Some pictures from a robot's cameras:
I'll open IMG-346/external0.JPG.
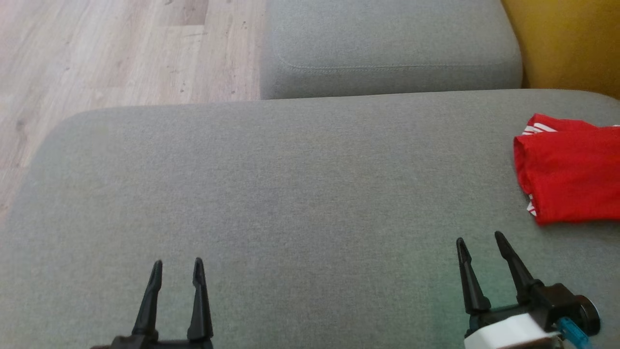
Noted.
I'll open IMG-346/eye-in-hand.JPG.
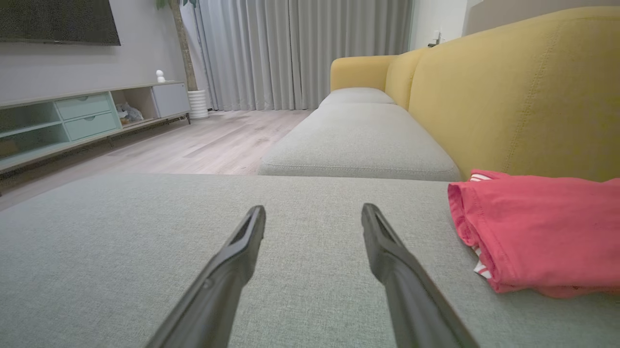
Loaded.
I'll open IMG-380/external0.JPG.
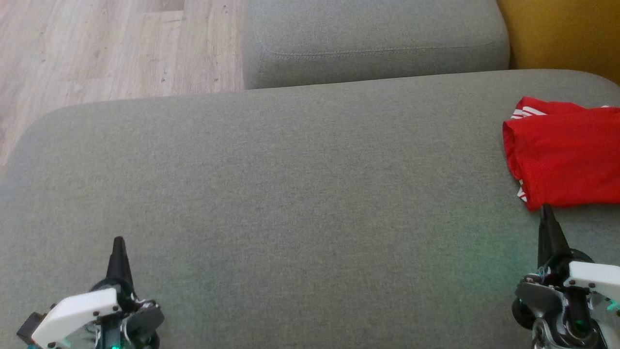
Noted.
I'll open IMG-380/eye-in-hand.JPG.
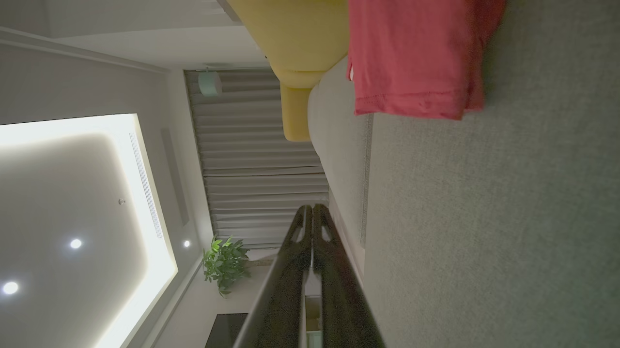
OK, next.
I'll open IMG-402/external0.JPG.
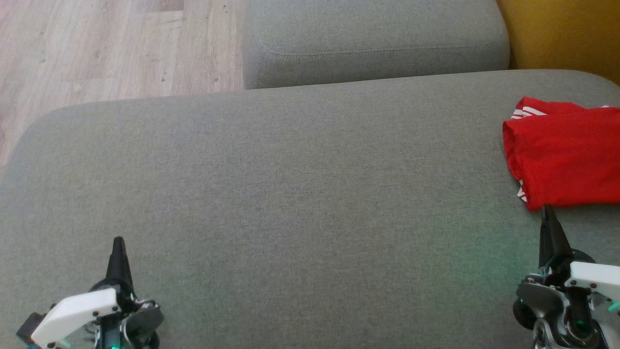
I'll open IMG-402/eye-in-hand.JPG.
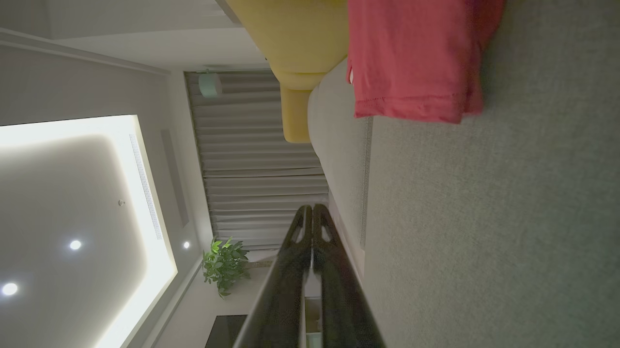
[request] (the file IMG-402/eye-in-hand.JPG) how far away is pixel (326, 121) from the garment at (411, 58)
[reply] 2.9 feet
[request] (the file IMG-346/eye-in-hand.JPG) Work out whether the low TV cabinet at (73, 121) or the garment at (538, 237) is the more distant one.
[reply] the low TV cabinet
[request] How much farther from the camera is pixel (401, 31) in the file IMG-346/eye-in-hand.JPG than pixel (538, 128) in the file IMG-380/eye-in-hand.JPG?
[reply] 9.6 feet
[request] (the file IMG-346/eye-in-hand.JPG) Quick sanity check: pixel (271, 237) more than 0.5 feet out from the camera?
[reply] yes
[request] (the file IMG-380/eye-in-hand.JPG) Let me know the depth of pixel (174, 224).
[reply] 11.4 feet
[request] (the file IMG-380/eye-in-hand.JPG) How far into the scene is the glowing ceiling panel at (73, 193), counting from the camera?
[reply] 6.8 feet
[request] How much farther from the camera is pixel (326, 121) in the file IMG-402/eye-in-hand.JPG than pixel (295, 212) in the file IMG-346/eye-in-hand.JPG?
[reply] 2.2 feet
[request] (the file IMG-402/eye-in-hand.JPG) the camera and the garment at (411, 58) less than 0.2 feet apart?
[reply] no
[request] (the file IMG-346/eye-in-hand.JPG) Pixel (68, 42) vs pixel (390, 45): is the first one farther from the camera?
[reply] no
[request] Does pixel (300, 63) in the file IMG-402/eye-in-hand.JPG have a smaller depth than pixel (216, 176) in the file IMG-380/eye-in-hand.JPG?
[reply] yes
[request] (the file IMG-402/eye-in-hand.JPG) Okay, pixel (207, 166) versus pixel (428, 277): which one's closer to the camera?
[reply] pixel (428, 277)
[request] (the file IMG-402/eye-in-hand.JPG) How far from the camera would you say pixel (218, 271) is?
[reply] 11.0 feet
